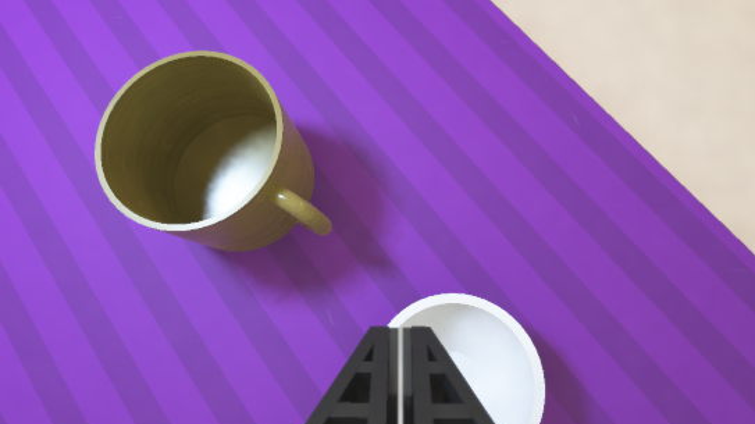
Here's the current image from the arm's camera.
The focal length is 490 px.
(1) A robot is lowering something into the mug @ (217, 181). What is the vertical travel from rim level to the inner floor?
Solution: 7.4 cm
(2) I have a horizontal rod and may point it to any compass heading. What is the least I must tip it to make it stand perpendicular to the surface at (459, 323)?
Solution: 38 deg
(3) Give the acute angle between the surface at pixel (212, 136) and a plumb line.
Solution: 89 deg
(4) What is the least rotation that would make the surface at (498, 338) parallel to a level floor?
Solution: 56 deg
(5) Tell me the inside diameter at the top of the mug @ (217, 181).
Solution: 9.1 cm
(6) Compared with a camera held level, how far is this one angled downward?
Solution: 76 deg
